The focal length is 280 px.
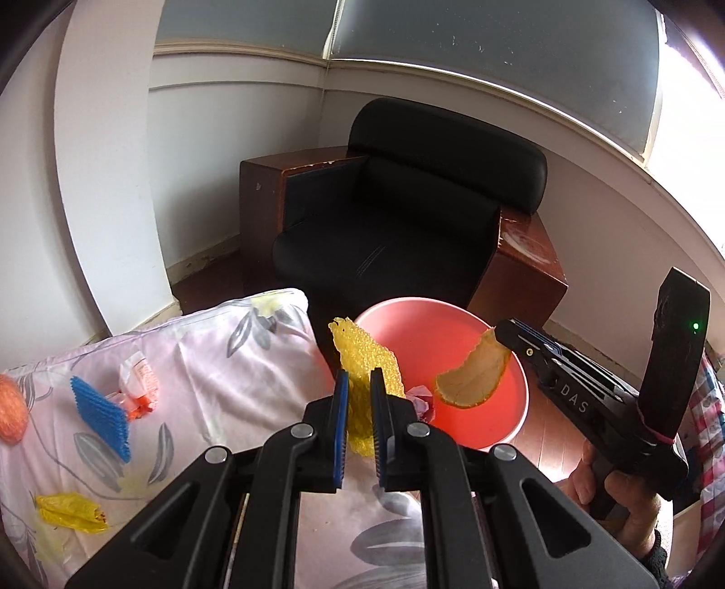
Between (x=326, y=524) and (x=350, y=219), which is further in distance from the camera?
(x=350, y=219)

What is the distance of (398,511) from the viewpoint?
18.8cm

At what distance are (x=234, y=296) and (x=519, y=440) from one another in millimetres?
1165

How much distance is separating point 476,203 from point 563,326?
84.5 cm

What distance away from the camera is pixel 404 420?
8.7cm

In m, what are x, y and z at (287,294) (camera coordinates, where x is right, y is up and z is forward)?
(-0.095, 0.017, 0.361)

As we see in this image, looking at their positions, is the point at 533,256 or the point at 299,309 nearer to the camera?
the point at 299,309

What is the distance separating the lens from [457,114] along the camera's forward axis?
2.837 feet

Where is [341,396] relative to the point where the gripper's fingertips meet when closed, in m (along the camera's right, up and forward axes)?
(-0.006, 0.002, -0.030)

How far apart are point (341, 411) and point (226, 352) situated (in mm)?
241

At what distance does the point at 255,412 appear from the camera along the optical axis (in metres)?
0.244

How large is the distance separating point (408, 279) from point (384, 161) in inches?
22.37

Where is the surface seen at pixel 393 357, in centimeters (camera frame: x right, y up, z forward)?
(1.8, -2.8, 15.1)

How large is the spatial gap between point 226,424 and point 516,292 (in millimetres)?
550

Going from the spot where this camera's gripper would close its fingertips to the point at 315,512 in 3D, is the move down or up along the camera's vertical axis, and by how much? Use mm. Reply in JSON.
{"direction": "down", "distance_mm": 136}

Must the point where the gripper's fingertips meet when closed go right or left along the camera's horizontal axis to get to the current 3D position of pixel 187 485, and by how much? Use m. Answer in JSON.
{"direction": "left", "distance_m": 0.045}

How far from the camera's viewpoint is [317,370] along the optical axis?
0.289 metres

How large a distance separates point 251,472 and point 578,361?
0.213 m

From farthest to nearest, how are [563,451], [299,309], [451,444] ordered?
[563,451], [299,309], [451,444]

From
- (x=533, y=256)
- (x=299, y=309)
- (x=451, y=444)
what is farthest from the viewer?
(x=533, y=256)

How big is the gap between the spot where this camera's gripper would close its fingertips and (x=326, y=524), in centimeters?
15.5

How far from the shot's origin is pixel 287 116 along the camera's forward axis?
107.9 centimetres

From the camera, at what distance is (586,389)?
99 millimetres

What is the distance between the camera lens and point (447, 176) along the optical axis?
90.7 cm

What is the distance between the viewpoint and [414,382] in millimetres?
430

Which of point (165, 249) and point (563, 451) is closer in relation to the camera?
point (563, 451)

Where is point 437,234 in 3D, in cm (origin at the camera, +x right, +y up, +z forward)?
(27.4, 25.8, 94.2)
